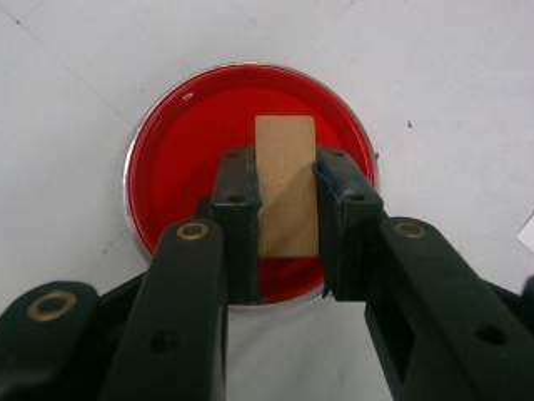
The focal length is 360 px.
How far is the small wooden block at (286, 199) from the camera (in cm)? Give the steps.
Physical size ≈ 3.8 cm
Edges: (284, 116), (289, 257)
Size in the image = √((289 - 284)² + (257 - 116)²) = 141 px
Depth = focal length × physical size / size in the image = 360 × 3.8 / 141 = 9.7 cm
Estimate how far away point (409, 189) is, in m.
0.13
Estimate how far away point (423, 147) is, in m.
0.13
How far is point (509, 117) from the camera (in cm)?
13.4
